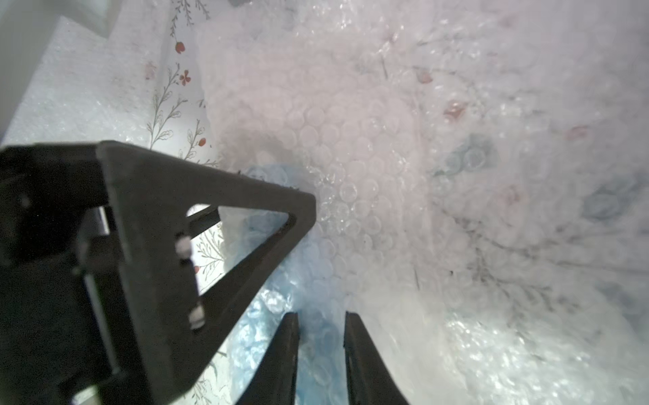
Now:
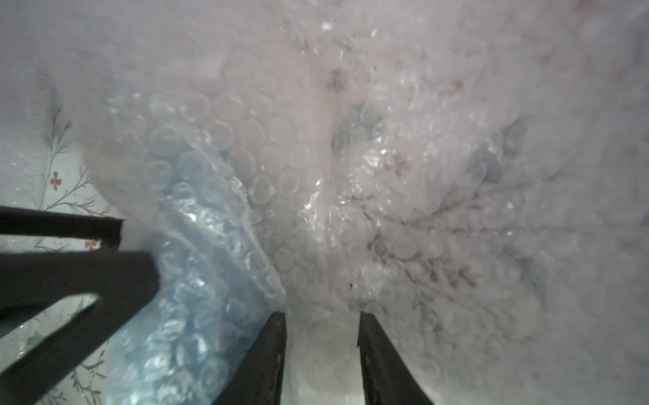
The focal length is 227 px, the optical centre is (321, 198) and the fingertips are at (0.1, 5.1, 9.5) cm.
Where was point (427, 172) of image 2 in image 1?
[537, 208]
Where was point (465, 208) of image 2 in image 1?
[573, 245]
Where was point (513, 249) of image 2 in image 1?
[616, 287]
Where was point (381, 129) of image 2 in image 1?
[491, 164]
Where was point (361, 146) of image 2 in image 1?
[468, 177]
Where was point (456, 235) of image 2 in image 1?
[560, 267]
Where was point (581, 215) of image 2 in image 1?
out of view
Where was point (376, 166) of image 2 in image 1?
[482, 196]
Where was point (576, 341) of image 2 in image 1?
out of view
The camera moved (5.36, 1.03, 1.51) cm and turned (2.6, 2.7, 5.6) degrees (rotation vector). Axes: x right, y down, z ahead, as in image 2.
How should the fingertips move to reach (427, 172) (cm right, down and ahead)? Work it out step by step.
Same point in image 1: (537, 208)
Lens distortion: small
Corrected for the turn = (537, 208) rotated by (-2.6, -2.7, -5.6) degrees = (518, 198)
Disparity in x = 518 - 427 = 91 px
Pixels from centre = 518 - 321 = 197 px
Depth = (focal length × move right - pixels from centre × move ahead) / disparity = (227 × 5.36 - 197 × 1.51) / 91 = (1216.72 - 297.47) / 91 = 919.25 / 91 = 10.1 cm
Right of the camera = (x - centre x) × depth / focal length = (427 - 321) × 10.1 / 227 = 4.7 cm
Down from the camera = (y - centre y) × depth / focal length = (172 - 198) × 10.1 / 227 = -1.2 cm
From the fingertips = (right, down, depth) - fingertips = (4.7, -1.2, 10.1) - (0.1, 5.1, 9.5) = (4.6, -6.3, 0.6) cm
If I closed now, would that point be between the fingertips? no
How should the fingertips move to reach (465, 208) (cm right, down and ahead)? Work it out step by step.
Same point in image 1: (573, 245)
Lens distortion: small
Corrected for the turn = (573, 245) rotated by (-2.6, -2.7, -5.6) degrees = (556, 230)
Disparity in x = 556 - 465 = 91 px
Pixels from centre = 556 - 321 = 235 px
Depth = (focal length × move right - pixels from centre × move ahead) / disparity = (227 × 5.36 - 235 × 1.51) / 91 = (1216.72 - 354.85) / 91 = 861.87 / 91 = 9.5 cm
Right of the camera = (x - centre x) × depth / focal length = (465 - 321) × 9.5 / 227 = 6.0 cm
Down from the camera = (y - centre y) × depth / focal length = (208 - 198) × 9.5 / 227 = 0.4 cm
From the fingertips = (right, down, depth) - fingertips = (6.0, 0.4, 9.5) - (0.1, 5.1, 9.5) = (5.9, -4.7, 0.0) cm
If I closed now, would that point be between the fingertips? no
